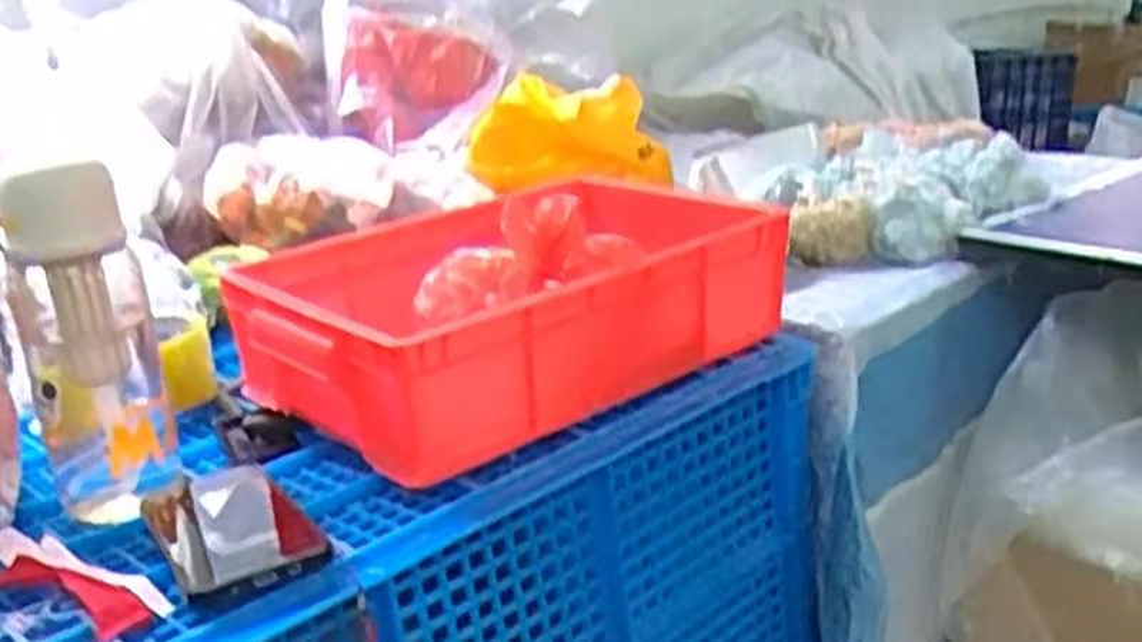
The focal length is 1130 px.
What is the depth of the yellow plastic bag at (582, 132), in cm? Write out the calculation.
Edge pixels: (467, 161), (668, 152)
True size ≈ 21.9 cm
Size in pixels = √((668 - 467)² + (161 - 152)²) = 201 px
Depth = focal length × true size / size in pixels = 1130 × 21.9 / 201 = 123.1 cm
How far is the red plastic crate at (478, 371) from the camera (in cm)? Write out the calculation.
Edge pixels: (244, 392), (787, 252)
True size ≈ 41.1 cm
Size in pixels = √((787 - 244)² + (392 - 252)²) = 561 px
Depth = focal length × true size / size in pixels = 1130 × 41.1 / 561 = 82.8 cm
